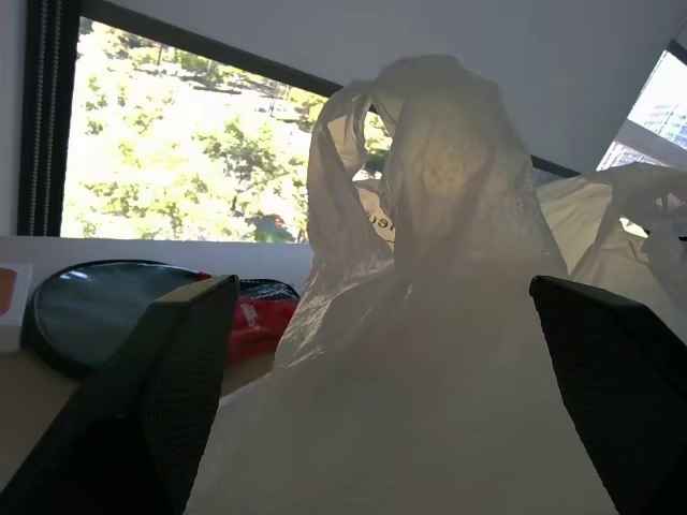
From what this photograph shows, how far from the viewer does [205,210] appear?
3.070 ft

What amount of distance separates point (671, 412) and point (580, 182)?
0.152 meters

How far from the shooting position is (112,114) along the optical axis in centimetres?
72.8

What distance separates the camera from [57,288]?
38.0cm

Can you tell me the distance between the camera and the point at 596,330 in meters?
0.078

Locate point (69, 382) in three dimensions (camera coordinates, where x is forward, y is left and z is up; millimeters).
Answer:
(319, 206, -95)

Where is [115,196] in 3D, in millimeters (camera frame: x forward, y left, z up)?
(821, 439, 117)

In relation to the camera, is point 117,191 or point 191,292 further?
point 117,191

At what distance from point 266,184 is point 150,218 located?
0.258m

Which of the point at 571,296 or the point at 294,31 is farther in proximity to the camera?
the point at 294,31

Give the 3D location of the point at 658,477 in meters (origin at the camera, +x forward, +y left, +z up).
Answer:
(0.063, -0.048, -0.033)

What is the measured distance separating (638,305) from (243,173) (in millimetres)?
917

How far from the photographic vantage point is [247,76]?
2.649 feet

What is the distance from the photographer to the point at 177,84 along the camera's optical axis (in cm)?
75.7

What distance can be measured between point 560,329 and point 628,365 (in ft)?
0.077

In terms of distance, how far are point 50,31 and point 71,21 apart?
29 millimetres

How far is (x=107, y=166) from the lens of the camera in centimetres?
78.0

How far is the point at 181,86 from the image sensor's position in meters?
0.763

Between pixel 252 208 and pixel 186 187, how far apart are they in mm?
160

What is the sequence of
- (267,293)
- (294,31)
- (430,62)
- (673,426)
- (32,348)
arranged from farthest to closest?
(294,31) → (267,293) → (32,348) → (430,62) → (673,426)

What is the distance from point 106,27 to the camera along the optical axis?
636 mm

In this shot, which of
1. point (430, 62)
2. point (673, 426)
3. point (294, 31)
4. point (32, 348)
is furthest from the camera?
point (294, 31)

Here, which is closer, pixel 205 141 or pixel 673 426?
pixel 673 426
